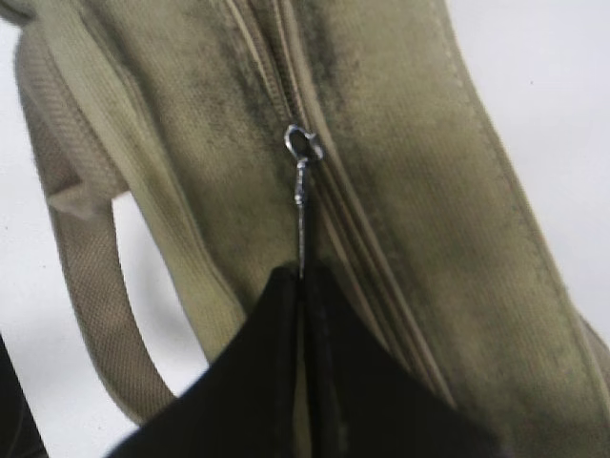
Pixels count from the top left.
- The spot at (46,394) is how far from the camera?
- 27.9 cm.
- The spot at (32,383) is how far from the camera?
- 27.9 cm.
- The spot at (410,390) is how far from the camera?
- 7.0 cm.
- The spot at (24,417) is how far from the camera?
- 27.6 cm.
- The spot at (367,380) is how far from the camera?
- 7.3 cm.
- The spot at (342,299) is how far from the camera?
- 10.1 cm.
